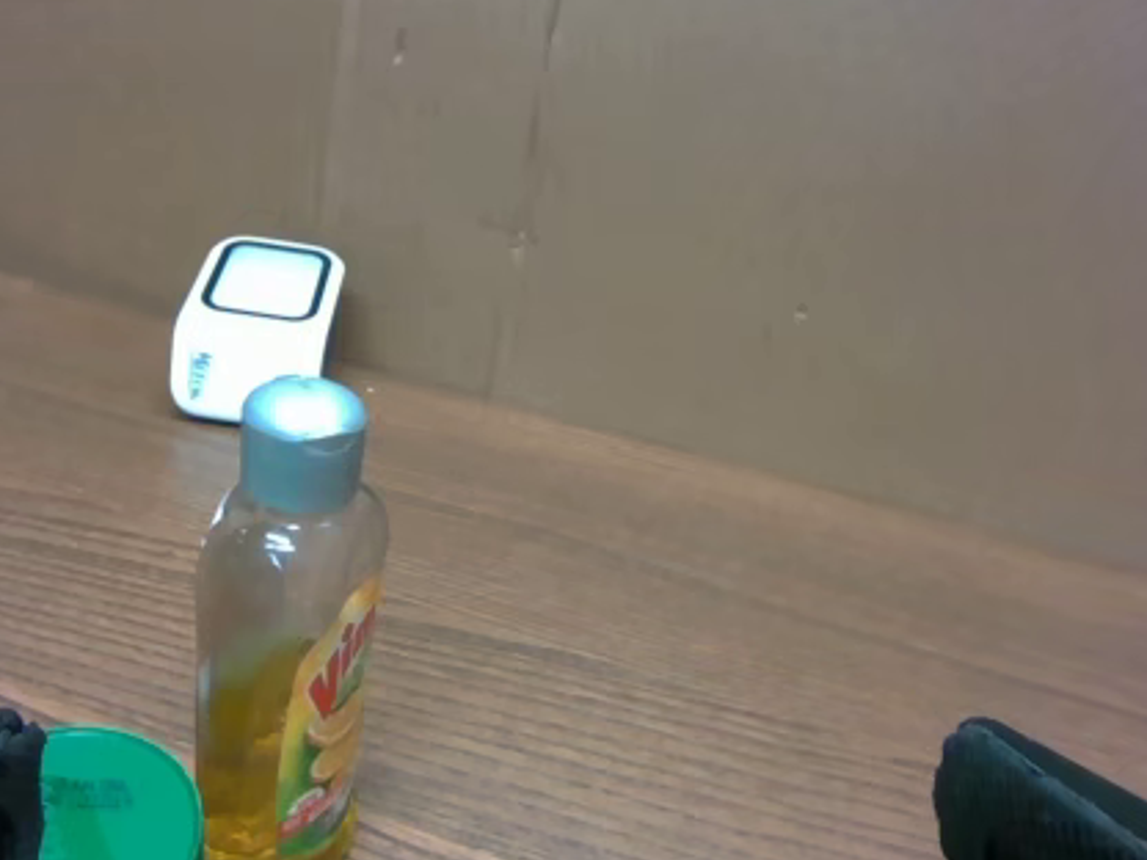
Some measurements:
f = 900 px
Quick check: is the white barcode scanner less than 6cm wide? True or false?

false

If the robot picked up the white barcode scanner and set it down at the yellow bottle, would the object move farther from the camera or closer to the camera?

closer

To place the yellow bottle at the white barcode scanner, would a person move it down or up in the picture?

up

